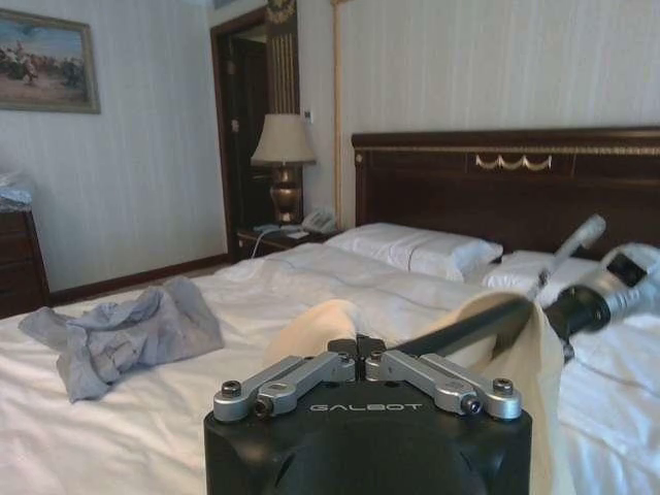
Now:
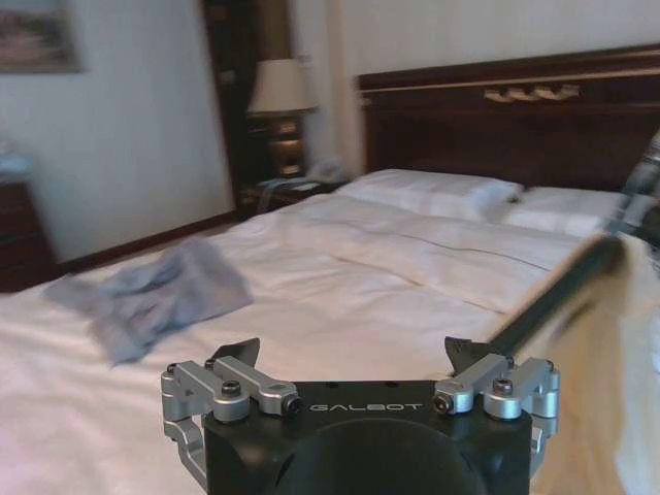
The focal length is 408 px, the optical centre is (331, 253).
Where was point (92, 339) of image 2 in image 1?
[57, 374]
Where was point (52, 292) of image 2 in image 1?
[28, 322]
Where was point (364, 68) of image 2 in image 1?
[361, 127]
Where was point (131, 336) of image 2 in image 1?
[96, 373]
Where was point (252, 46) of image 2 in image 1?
[260, 100]
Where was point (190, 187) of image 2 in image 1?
[189, 226]
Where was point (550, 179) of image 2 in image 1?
[531, 244]
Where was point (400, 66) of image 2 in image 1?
[394, 128]
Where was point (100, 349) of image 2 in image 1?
[63, 384]
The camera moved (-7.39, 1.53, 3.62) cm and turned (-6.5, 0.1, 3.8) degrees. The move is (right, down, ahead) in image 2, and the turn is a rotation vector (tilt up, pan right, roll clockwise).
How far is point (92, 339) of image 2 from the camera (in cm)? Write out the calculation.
Match in image 1: (57, 374)
Lens distortion: small
Without the rotation = (57, 374) rotated by (6.5, -0.1, -3.8) degrees = (71, 342)
Shift in x = 71 - 92 = -21 px
Pixels from centre = 71 - 331 = -260 px
Depth = (focal length * move right - pixels from centre * move ahead) / shift = (408 * (-7.39) - (-260) * 3.62) / (-21) = (-3015.12 - (-941.2)) / (-21) = -2073.92 / (-21) = 98.8 cm
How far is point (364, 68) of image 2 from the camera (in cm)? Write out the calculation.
Match in image 1: (361, 127)
Lens distortion: small
Without the rotation = (361, 127) rotated by (6.5, -0.1, -3.8) degrees = (351, 72)
Shift in x = 351 - 364 = -13 px
Pixels from centre = 351 - 331 = 20 px
Depth = (focal length * move right - pixels from centre * move ahead) / shift = (408 * (-7.39) - 20 * 3.62) / (-13) = (-3015.12 - 72.4) / (-13) = -3087.52 / (-13) = 237.5 cm
